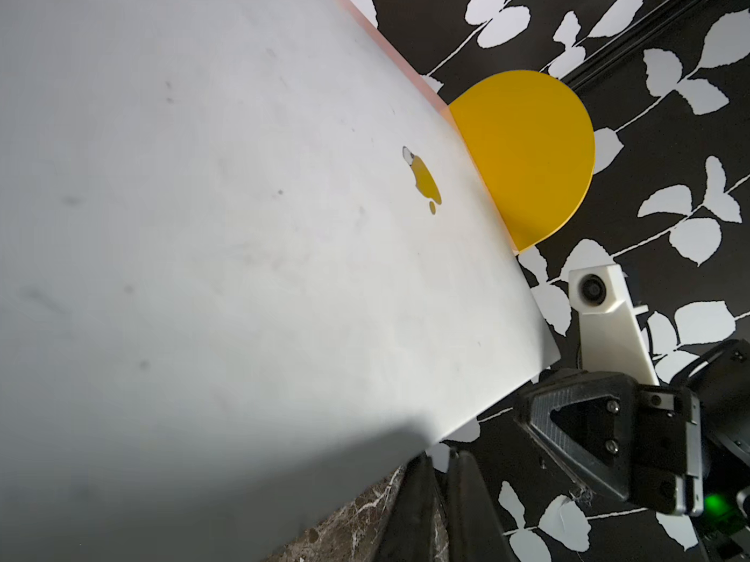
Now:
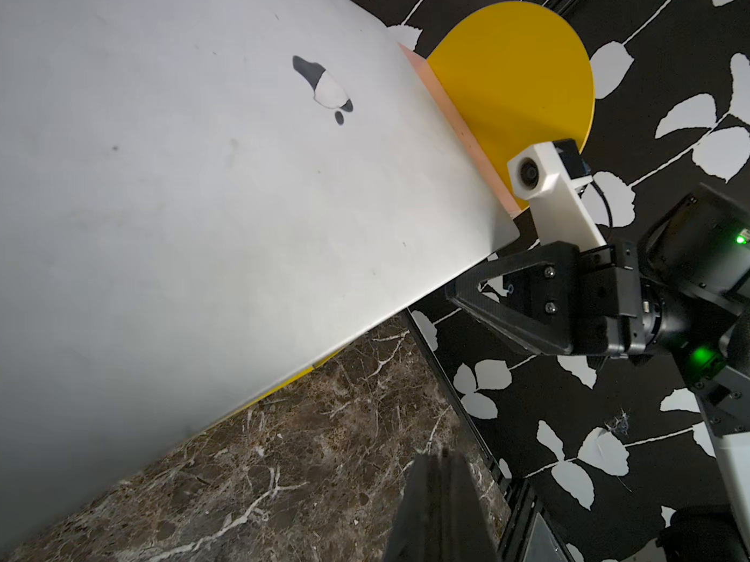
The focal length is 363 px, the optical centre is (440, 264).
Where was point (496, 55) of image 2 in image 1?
[511, 113]
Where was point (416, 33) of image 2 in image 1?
[438, 85]
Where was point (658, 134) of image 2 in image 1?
[640, 214]
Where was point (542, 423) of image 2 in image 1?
[506, 484]
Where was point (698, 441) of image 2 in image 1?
[663, 525]
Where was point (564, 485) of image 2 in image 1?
[521, 556]
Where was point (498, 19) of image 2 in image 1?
[517, 83]
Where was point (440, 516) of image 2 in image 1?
on the gripper
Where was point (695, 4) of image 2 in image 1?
[678, 110]
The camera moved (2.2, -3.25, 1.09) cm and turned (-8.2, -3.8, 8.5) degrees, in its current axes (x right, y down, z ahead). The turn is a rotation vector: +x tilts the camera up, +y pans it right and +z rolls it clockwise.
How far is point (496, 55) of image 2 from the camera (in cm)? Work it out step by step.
Same point in image 1: (511, 113)
Lens distortion: small, but non-square pixels can throw off triangulation
Depth ≈ 38.4 cm
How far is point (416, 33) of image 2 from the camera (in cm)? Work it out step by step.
Same point in image 1: (438, 85)
Lens distortion: small, but non-square pixels can throw off triangulation
Depth ≈ 53.1 cm
